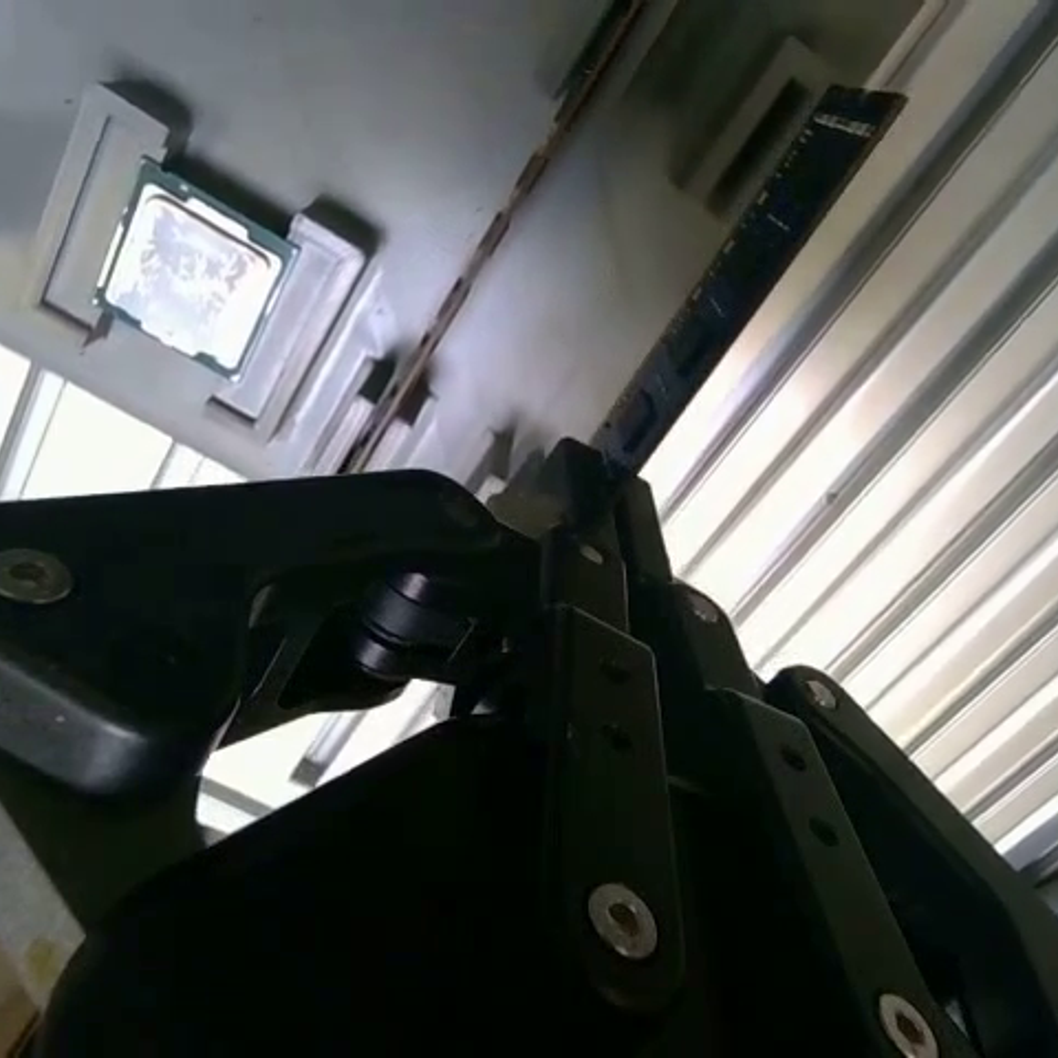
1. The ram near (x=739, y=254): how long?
72 millimeters
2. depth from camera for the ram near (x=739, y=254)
144 millimeters
